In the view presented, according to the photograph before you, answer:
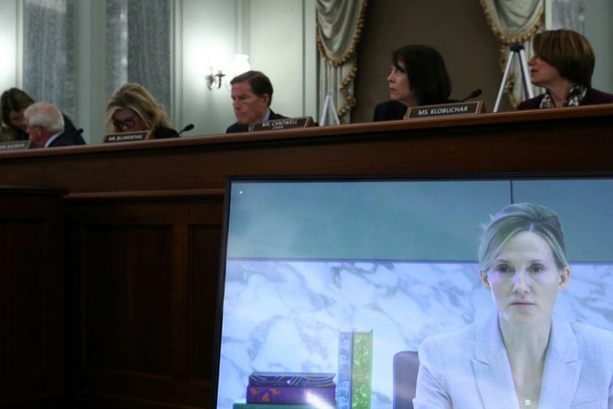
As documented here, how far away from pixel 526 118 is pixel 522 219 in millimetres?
619

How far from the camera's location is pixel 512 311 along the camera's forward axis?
3.86 feet

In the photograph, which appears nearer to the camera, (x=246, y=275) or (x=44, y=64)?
(x=246, y=275)

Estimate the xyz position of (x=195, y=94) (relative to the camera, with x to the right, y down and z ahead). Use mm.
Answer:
(-1060, -1054, 7023)

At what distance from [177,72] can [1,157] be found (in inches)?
158

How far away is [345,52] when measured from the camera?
6.73 m

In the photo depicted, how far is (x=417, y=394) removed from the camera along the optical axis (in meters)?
1.20

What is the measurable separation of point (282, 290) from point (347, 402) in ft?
0.77

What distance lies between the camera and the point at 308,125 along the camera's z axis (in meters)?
2.48

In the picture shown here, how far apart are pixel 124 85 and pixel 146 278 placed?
6.01 feet

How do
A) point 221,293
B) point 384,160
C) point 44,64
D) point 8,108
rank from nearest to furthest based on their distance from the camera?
point 221,293
point 384,160
point 8,108
point 44,64

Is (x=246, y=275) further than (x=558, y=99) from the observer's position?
No

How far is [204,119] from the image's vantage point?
23.4 ft

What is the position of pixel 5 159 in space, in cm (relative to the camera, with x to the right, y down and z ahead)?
(-119, -18, 290)

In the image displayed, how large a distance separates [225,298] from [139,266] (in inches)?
38.5

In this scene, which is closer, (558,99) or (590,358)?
(590,358)

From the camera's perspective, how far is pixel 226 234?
4.53ft

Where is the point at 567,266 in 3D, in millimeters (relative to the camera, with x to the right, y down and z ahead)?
(421, 101, 1183)

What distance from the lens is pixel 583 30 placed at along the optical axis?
5.30 m

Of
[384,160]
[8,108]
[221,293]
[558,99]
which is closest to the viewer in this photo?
[221,293]

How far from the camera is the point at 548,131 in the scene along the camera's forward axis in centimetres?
174

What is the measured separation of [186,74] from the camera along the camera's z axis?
690 cm

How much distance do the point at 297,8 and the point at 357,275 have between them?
242 inches
